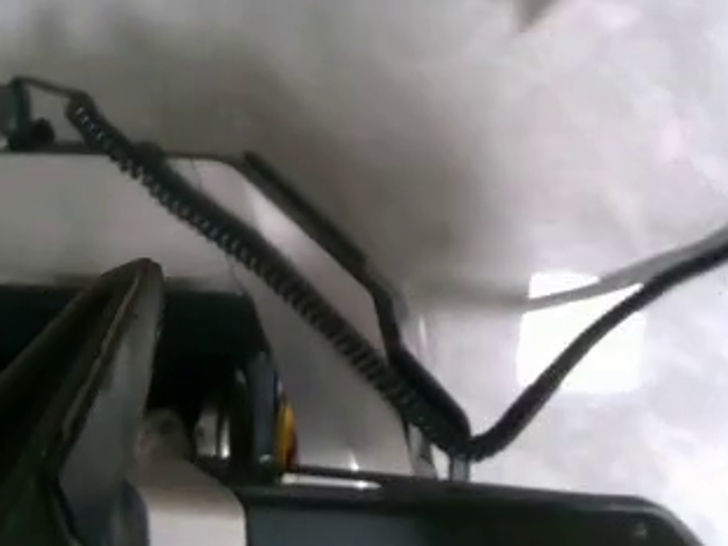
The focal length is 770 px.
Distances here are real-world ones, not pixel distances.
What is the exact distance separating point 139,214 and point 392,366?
217 millimetres

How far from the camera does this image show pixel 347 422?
0.61 metres

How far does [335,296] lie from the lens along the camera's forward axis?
579 millimetres

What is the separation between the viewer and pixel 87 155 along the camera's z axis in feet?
1.83

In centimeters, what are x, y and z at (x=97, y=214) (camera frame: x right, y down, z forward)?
(-19.3, -4.2, 57.0)

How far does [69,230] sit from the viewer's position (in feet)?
1.89

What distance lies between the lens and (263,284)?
0.57m

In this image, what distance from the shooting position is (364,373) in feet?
1.93

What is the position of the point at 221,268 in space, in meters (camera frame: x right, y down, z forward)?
(-0.104, -0.003, 0.570)

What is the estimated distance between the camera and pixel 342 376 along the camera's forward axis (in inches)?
23.35

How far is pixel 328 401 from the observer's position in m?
0.60

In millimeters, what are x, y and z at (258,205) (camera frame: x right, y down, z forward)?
(-75, -48, 561)

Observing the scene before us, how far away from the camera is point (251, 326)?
1.907ft
